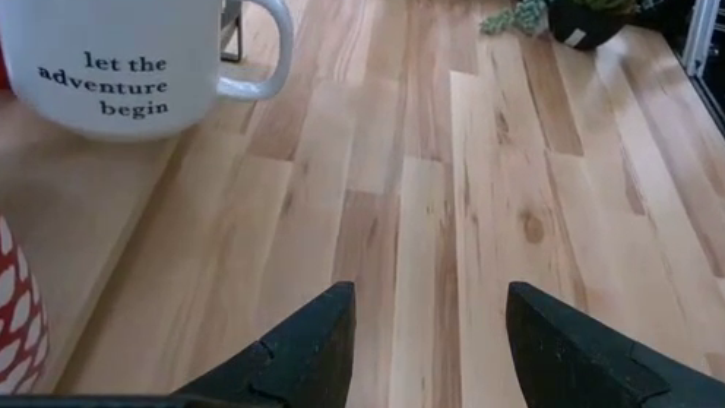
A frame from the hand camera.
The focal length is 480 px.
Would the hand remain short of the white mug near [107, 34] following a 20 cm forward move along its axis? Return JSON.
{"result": false}
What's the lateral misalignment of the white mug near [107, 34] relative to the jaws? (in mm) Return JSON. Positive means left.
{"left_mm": 136}
